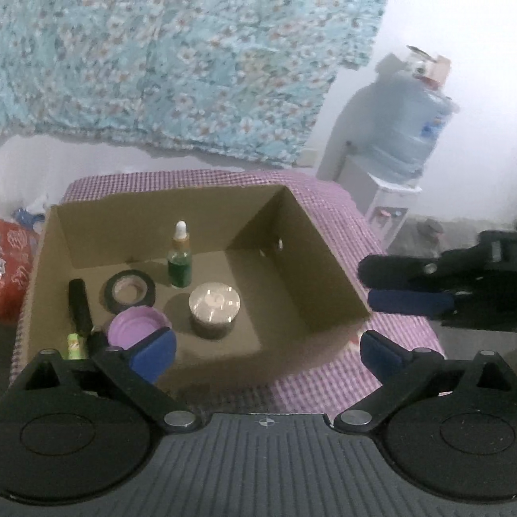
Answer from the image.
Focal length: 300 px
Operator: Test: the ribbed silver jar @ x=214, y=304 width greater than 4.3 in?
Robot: nope
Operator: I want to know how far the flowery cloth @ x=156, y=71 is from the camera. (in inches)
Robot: It's about 28.5 in away.
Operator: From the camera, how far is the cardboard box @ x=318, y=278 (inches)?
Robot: Roughly 13.4 in.
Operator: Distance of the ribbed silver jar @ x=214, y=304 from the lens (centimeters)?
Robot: 32.0 cm.
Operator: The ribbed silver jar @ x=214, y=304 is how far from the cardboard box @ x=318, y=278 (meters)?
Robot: I get 0.122 m.
